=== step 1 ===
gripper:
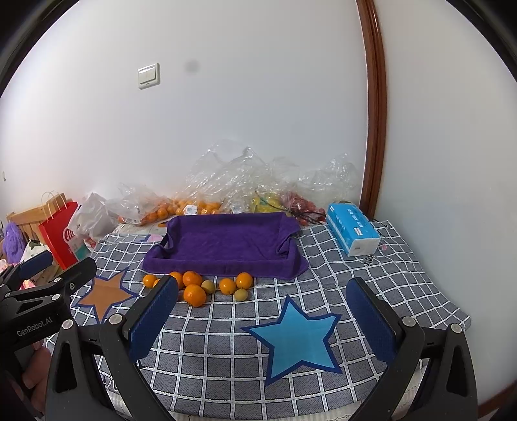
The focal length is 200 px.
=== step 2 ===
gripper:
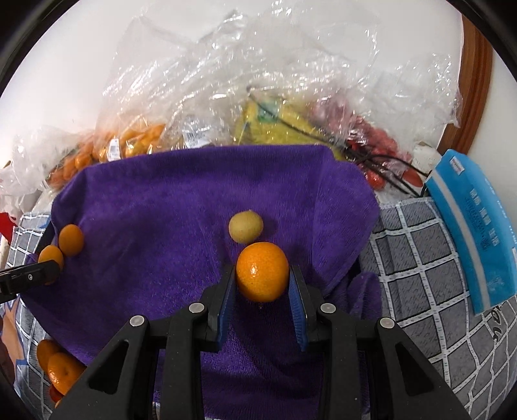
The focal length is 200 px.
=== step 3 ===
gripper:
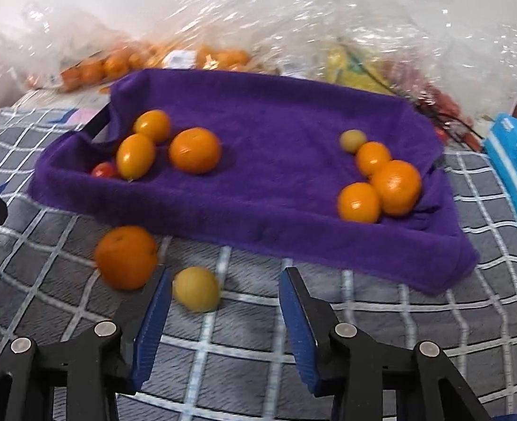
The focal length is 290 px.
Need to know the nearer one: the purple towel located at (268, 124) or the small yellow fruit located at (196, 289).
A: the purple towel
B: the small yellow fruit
B
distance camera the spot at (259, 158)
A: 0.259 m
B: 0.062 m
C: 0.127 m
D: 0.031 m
A
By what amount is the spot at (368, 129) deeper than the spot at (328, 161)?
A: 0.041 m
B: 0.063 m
A
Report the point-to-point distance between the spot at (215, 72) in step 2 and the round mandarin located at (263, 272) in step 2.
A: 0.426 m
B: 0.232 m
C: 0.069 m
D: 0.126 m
B
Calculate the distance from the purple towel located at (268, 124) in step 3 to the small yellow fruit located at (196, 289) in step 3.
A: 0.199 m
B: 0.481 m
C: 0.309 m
A
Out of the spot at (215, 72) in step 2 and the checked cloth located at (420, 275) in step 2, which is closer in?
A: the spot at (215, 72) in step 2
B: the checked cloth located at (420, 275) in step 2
B
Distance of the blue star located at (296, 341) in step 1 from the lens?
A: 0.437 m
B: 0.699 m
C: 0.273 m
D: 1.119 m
C
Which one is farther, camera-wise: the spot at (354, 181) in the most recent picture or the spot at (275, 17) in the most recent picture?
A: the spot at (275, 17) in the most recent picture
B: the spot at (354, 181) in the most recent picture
A
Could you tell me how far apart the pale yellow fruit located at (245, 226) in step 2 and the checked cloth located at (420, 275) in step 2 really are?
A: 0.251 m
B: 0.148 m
B
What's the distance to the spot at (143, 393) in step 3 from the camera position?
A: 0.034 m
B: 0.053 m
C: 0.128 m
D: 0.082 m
C
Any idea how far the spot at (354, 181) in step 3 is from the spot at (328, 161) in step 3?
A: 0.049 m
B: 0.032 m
B
